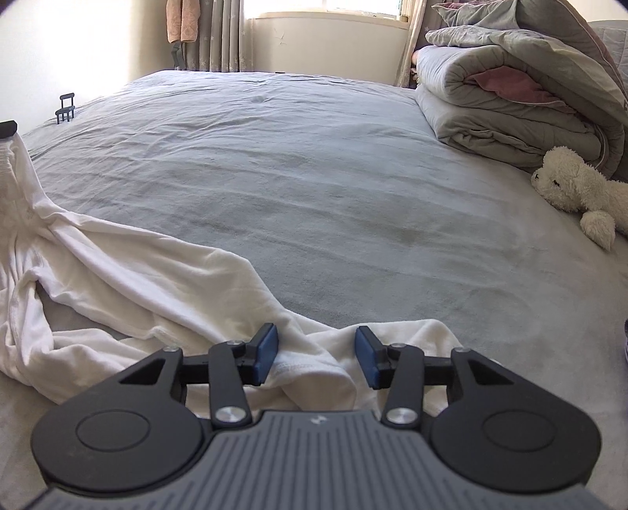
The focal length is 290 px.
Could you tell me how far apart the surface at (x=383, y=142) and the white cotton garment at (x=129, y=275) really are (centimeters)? Straight line: 44.2 cm.
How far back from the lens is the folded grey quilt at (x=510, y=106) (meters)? About 0.442 m from the camera.
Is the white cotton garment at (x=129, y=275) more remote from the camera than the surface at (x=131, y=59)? nope
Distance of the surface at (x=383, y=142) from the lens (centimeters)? Roughly 46.9 cm from the viewpoint.
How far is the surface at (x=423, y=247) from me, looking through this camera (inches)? Its depth is about 10.3 in.
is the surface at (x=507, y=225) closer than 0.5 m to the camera yep
